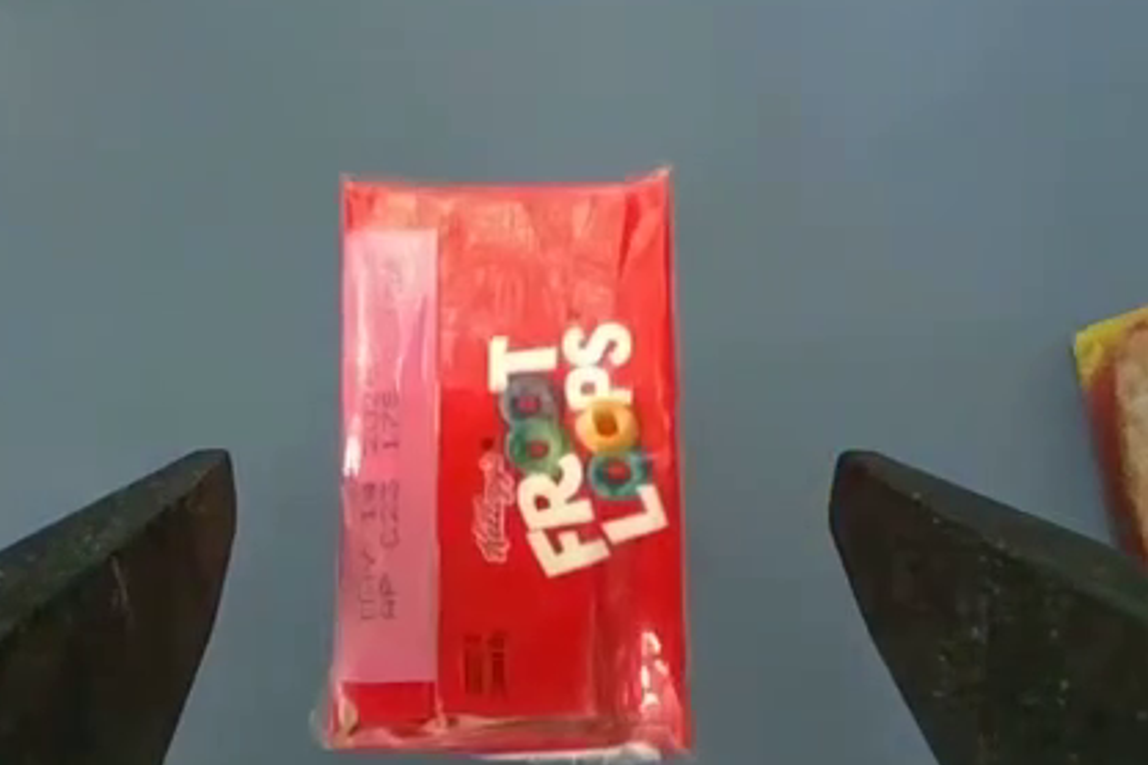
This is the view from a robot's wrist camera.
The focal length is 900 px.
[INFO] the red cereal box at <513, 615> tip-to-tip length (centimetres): 6.8
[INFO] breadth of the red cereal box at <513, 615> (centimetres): 4.0
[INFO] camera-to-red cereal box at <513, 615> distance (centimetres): 10.2
